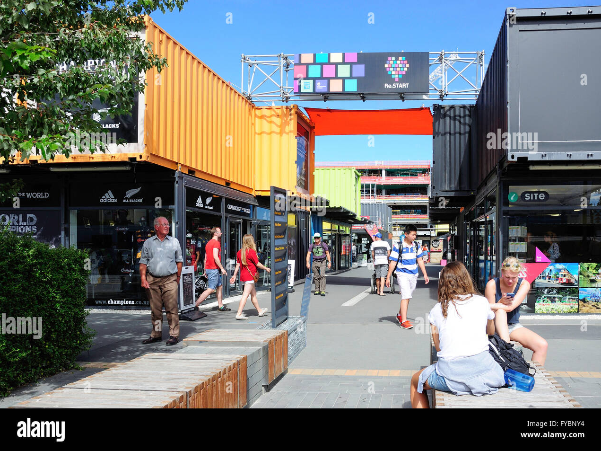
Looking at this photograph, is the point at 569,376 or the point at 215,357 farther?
the point at 569,376

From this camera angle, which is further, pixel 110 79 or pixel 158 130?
pixel 158 130

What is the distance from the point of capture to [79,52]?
6177 mm

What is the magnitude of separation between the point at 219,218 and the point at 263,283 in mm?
3883

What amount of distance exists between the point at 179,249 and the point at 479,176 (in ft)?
32.2

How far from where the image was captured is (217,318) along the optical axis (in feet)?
33.7

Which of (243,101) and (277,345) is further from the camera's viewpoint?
(243,101)

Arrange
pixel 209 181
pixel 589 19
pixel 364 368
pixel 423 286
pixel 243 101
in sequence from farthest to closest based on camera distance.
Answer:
pixel 423 286
pixel 243 101
pixel 209 181
pixel 589 19
pixel 364 368

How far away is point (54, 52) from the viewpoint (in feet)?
16.5

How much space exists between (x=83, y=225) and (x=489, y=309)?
979 cm

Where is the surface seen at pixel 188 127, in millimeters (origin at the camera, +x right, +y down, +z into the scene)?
(-2416, -2129, 11556)

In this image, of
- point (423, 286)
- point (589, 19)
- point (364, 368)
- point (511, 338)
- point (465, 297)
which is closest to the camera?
point (465, 297)

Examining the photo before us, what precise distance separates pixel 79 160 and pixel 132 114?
4.41ft

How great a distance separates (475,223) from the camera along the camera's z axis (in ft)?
56.1

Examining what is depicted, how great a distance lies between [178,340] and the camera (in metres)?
7.88

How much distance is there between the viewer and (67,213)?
11.5 meters

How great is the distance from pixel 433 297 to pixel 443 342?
11330mm

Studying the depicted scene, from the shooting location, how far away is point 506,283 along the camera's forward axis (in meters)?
5.11

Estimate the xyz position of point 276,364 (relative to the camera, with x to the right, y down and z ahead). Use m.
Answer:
(-0.26, 1.47, 5.66)

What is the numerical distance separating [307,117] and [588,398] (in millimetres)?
14632

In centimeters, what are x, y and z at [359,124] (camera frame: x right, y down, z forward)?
(197, -337, 1780)

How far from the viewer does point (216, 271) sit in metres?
10.8

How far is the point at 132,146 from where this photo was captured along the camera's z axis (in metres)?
9.80
